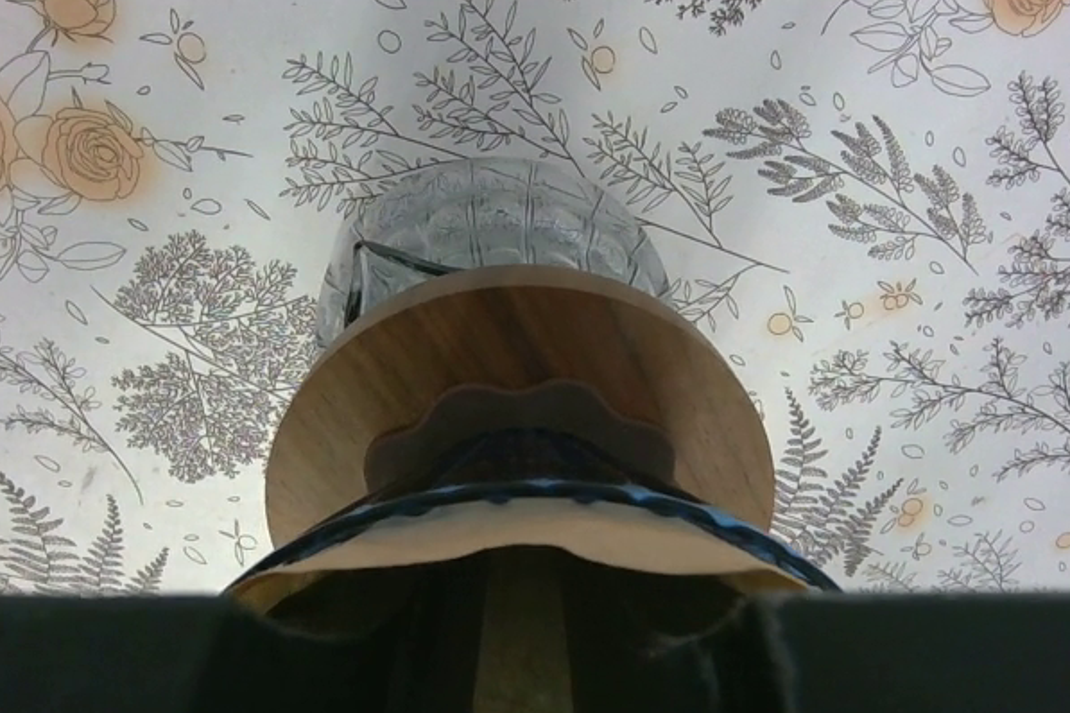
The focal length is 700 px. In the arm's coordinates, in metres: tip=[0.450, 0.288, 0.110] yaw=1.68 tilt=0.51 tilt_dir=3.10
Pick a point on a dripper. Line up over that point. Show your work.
Dripper: at (517, 387)
Going straight down, the gripper lands at: (497, 341)
Error right in the image ≈ -0.001 m
Error up in the image ≈ 0.028 m, ignoring height (the point only appears below the landing spot because of the viewpoint)
Image right, in the arm's axes = (cos(yaw), sin(yaw)) = (cos(1.68), sin(1.68)) = (-0.109, 0.994)
Image up, in the arm's axes = (-sin(yaw), cos(yaw)) = (-0.994, -0.109)
Move = error right · image right + error up · image up = -0.001 · (-0.109, 0.994) + 0.028 · (-0.994, -0.109) = (-0.028, -0.004) m
Goal = tip + move = (0.450, 0.288) + (-0.028, -0.004) = (0.422, 0.284) m
Length of the move = √((-0.028)² + (-0.004)²) = 0.028 m
Lined up to begin with (within 0.02 m)? 0.028 ≥ 0.02, so no
